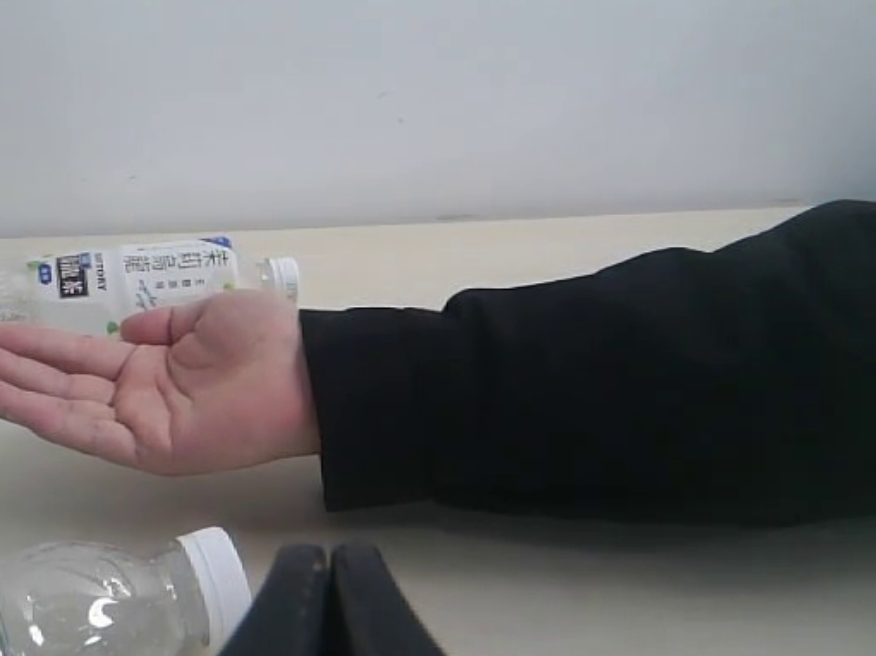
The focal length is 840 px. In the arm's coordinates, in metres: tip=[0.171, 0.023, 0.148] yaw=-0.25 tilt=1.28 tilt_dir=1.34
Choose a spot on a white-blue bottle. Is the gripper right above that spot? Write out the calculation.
White-blue bottle: at (121, 275)
Where the gripper would land: below the picture
Offset right in the picture: about -0.123 m
Offset up in the picture: about 0.348 m
Picture right, in the arm's axes = (cos(yaw), sin(yaw)) = (cos(-0.25), sin(-0.25)) = (0.969, -0.247)
Picture up, in the arm's axes = (-sin(yaw), cos(yaw)) = (0.247, 0.969)
Move = offset right * picture right + offset up * picture up = -0.123 * (0.969, -0.247) + 0.348 * (0.247, 0.969) = (-0.033, 0.368) m
New position = tip + move = (0.171, 0.023) + (-0.033, 0.368) = (0.138, 0.391) m
Distance to move = sqrt((-0.033)^2 + 0.368^2) = 0.369 m
Lined up (within 0.02 m)? 0.369 >= 0.02, so no
